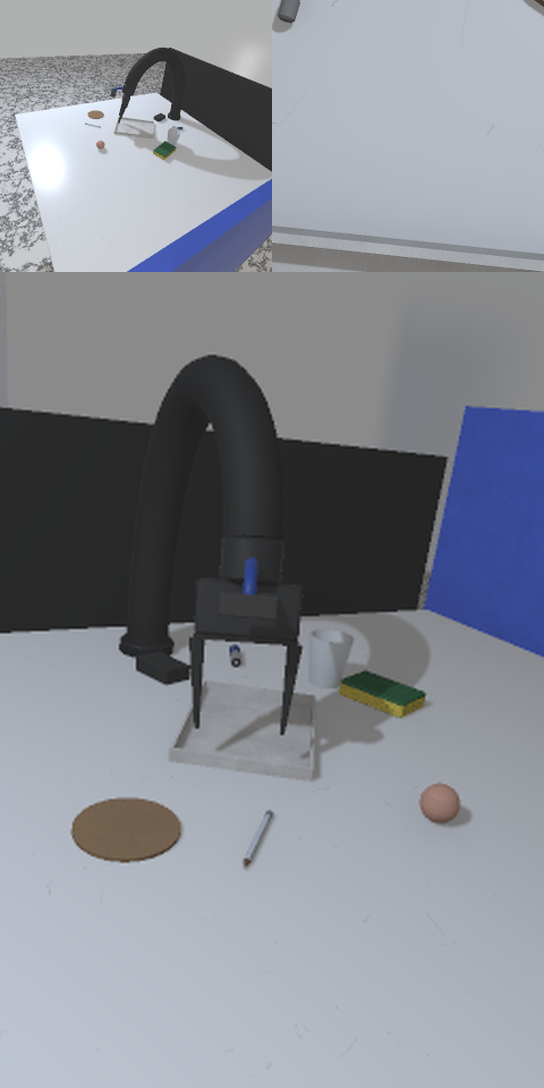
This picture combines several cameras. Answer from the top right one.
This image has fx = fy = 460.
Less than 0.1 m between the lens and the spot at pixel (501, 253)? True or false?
False.
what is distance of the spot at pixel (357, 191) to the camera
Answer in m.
Around 0.192 m.
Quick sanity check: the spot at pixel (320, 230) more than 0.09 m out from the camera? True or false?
True.
